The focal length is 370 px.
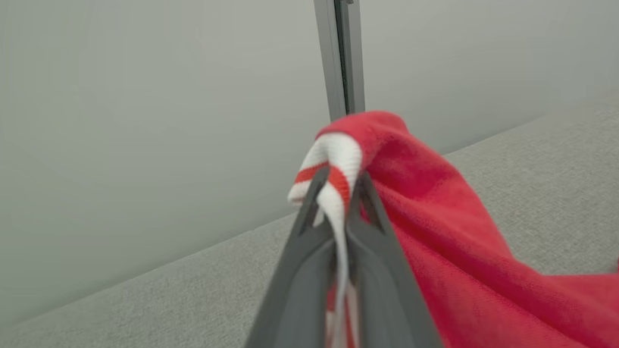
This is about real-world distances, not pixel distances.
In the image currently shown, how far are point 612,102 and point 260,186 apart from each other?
509mm

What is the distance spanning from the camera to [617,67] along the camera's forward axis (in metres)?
0.73

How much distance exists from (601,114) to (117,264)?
0.71 metres

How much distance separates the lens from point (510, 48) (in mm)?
622

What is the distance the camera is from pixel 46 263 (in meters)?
0.58

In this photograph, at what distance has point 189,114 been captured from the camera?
521 millimetres

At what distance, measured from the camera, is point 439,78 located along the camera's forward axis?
611mm

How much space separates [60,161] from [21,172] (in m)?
0.05

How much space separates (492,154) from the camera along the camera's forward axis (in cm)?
36.8

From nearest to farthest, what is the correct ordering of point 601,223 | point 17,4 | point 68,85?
1. point 601,223
2. point 17,4
3. point 68,85

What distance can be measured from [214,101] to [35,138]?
0.704 ft

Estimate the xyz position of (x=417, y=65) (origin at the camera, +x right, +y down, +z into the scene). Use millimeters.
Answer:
(175, -176, 585)

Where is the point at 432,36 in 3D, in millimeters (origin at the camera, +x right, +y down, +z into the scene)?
(196, -218, 563)

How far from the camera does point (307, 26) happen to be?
1.649 ft

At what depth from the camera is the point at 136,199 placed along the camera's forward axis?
56.6cm

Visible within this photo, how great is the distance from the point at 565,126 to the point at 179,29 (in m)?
0.47

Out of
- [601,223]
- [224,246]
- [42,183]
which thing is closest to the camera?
[601,223]

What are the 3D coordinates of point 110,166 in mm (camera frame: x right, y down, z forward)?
(-267, -10, 529)

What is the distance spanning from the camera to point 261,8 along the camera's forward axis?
1.551ft

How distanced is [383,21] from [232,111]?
25.6 cm

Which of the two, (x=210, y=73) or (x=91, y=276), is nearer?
(x=210, y=73)

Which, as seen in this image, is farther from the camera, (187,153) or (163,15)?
(187,153)

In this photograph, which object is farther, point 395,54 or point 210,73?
point 395,54
